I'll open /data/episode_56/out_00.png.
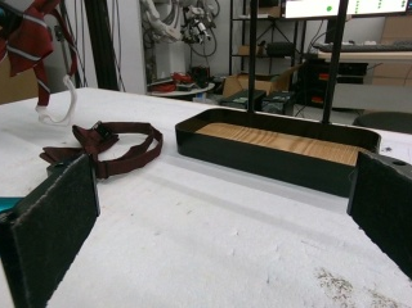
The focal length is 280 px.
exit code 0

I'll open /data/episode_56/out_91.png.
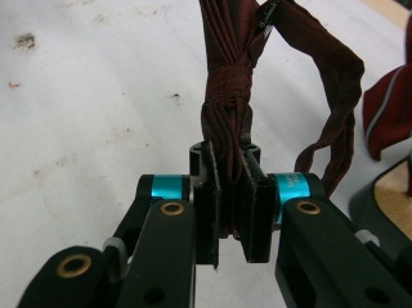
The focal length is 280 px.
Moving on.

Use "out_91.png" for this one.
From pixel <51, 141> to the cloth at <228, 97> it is 16.4 cm.
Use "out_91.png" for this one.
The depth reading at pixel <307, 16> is 9.4 cm.
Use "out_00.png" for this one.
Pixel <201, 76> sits 309.7 cm from the camera.
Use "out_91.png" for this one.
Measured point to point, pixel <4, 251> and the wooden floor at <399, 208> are 25.2 cm apart.
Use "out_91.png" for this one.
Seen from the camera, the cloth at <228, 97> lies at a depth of 9.8 cm.
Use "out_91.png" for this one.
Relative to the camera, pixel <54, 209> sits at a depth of 17.9 cm.
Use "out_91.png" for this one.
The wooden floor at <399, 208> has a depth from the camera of 18.8 cm.
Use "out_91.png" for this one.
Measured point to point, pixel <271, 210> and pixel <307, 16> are 6.6 cm apart.
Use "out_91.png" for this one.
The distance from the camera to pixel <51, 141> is 20.4 cm.
